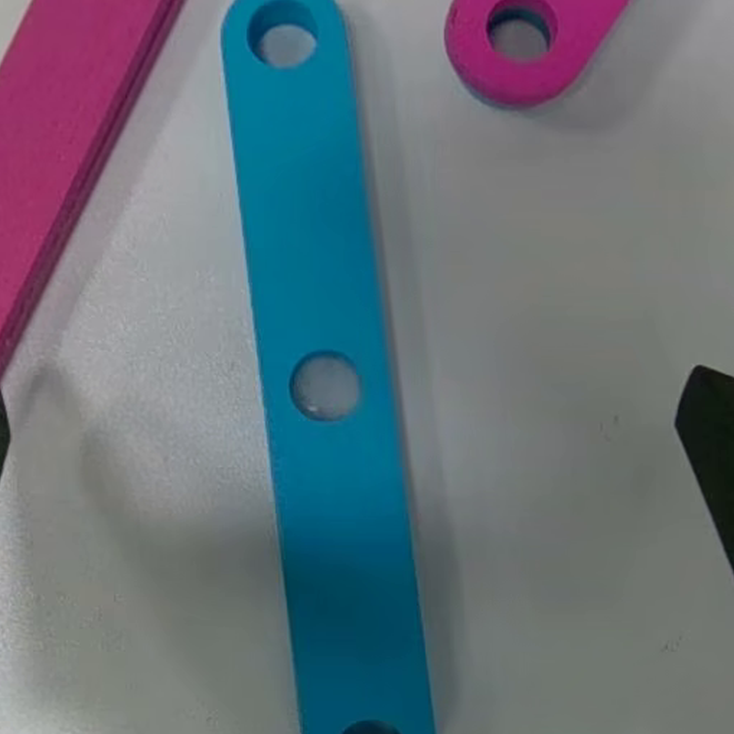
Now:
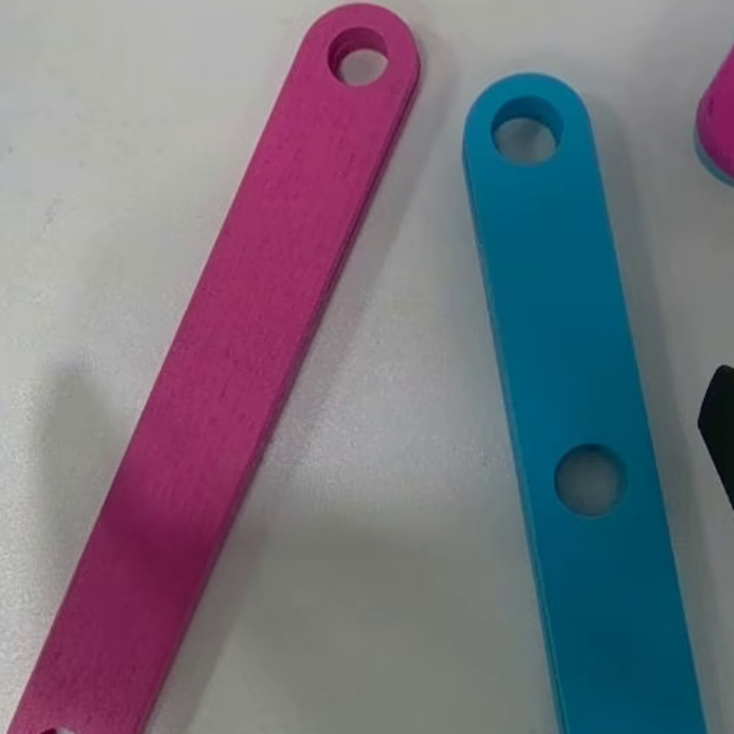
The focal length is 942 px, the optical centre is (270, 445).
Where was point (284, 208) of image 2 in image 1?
[37, 98]
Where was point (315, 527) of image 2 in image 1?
[60, 425]
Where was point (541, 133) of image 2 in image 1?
[302, 38]
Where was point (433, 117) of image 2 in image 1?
[201, 18]
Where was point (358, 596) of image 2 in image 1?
[99, 496]
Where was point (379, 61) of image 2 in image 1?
out of view
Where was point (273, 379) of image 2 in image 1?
[16, 272]
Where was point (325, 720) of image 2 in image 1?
[60, 619]
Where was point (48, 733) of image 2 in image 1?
out of view
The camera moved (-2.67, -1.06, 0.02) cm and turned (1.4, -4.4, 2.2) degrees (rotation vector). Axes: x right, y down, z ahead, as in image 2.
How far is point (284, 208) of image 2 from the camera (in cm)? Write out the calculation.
Same point in image 1: (37, 98)
Lens distortion: small
Corrected for the turn = (37, 98) rotated by (-1.4, 4.4, -2.2) degrees = (102, 137)
Disparity in x = 102 - 284 = -182 px
Pixels from centre = 102 - 270 = -168 px
Depth = (focal length * move right - pixels from centre * move ahead) / disparity = (942 * (-2.67) - (-168) * 0.02) / (-182) = (-2515.14 - (-3.36)) / (-182) = -2511.78 / (-182) = 13.8 cm
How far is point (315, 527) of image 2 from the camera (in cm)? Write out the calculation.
Same point in image 1: (60, 425)
Lens distortion: small
Corrected for the turn = (60, 425) rotated by (-1.4, 4.4, -2.2) degrees = (135, 455)
Disparity in x = 135 - 315 = -180 px
Pixels from centre = 135 - 270 = -135 px
Depth = (focal length * move right - pixels from centre * move ahead) / disparity = (942 * (-2.67) - (-135) * 0.02) / (-180) = (-2515.14 - (-2.7)) / (-180) = -2512.44 / (-180) = 14.0 cm
